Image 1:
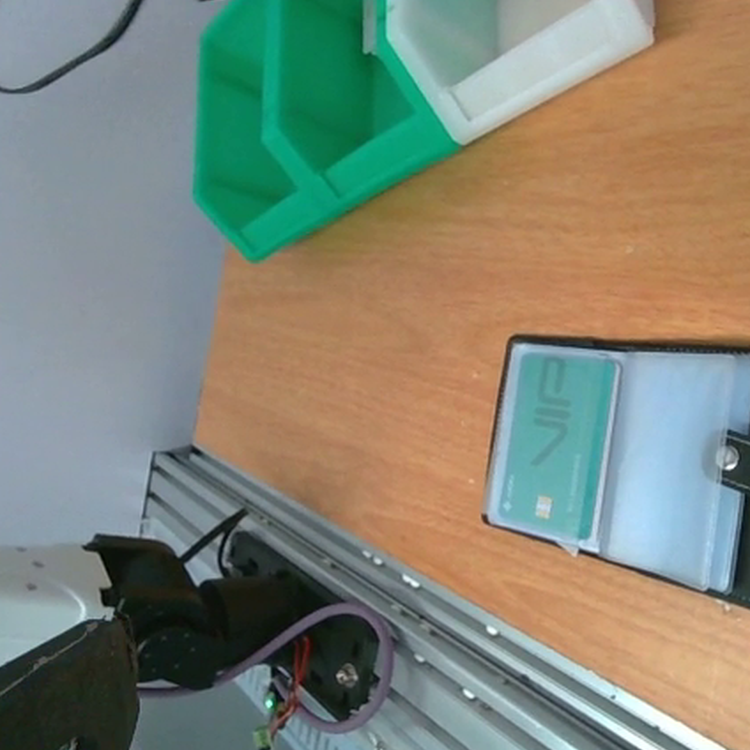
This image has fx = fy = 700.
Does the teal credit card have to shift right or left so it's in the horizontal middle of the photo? left
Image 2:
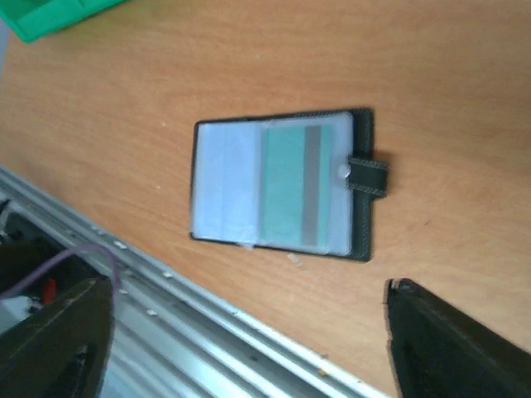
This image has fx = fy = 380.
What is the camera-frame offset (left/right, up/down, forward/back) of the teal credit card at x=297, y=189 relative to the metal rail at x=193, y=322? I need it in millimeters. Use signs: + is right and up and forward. 84, 122, -60
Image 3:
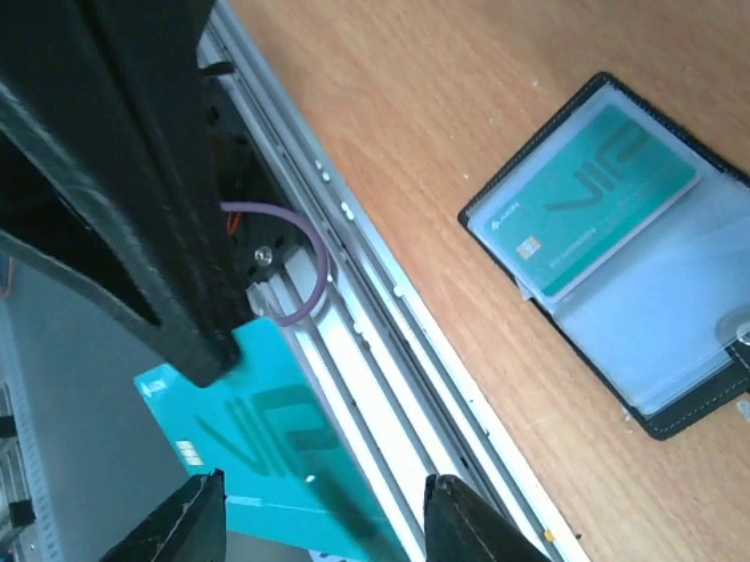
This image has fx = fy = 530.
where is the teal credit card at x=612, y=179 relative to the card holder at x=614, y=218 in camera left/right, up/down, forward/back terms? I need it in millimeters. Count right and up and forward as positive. -1, 20, 1
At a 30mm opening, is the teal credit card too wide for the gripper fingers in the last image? yep
